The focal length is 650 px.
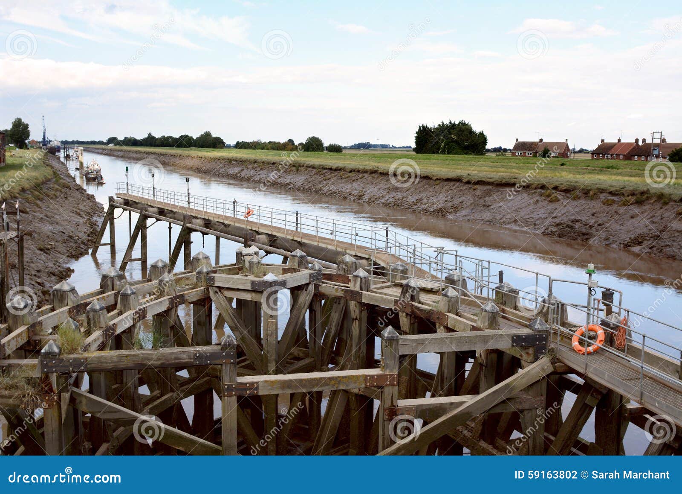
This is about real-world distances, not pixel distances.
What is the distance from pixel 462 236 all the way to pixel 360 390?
101 ft

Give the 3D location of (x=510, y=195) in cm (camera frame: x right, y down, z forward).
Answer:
(1280, -391, 4903)

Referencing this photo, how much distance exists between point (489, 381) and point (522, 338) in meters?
1.48

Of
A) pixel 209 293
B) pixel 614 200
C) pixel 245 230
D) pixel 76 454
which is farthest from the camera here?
pixel 614 200

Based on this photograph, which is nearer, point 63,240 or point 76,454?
point 76,454

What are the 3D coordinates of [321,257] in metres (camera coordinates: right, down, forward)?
(-0.70, 0.38, 23.23)

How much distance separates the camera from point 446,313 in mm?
11977

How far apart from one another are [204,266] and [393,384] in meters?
6.21

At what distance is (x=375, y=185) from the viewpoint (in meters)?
64.2

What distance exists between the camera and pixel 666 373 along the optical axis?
9.84 m

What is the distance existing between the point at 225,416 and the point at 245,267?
653cm

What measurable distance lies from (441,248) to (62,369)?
1072 cm

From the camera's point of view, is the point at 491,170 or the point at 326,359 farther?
the point at 491,170

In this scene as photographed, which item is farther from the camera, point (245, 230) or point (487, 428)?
point (245, 230)

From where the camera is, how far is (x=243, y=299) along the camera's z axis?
15.1 meters

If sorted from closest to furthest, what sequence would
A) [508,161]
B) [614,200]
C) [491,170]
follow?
[614,200], [491,170], [508,161]

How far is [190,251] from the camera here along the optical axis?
1287 inches

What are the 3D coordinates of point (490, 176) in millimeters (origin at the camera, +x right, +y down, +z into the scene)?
(12636, -5913, 54750)

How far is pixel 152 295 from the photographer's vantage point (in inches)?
530

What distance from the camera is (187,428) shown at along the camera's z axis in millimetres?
13586

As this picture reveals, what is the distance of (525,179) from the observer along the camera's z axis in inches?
1986

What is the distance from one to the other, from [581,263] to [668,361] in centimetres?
2372

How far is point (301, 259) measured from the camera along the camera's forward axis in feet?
52.5
